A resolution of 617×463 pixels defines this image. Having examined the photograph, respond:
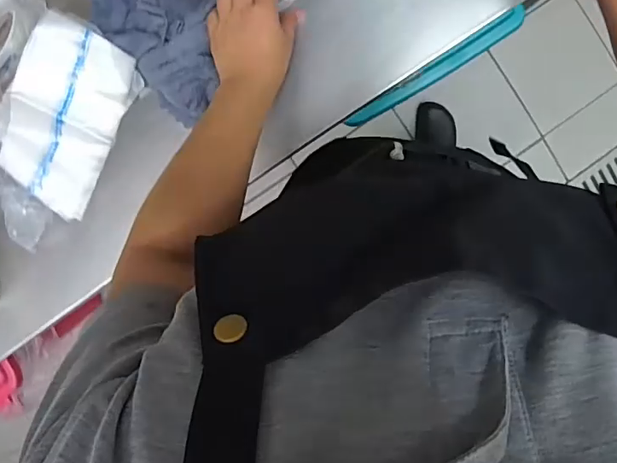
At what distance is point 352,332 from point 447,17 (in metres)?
0.500

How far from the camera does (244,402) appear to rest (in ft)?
0.663

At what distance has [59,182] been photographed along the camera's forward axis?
68.1cm

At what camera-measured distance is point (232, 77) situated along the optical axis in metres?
0.511

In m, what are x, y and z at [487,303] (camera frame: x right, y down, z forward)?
(0.077, 0.033, 0.220)

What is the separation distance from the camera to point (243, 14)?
1.697 ft

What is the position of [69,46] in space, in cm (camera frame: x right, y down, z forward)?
(-31.4, -22.7, 59.9)

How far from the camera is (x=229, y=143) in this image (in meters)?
0.467

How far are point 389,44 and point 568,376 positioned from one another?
0.513 m

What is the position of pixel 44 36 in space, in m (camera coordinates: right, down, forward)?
(-0.353, -0.241, 0.592)

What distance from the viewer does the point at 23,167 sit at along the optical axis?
67.7 cm

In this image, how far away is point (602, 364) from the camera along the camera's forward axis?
0.605 feet

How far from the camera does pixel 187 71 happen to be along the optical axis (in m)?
0.584

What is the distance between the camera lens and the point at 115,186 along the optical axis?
2.251 ft
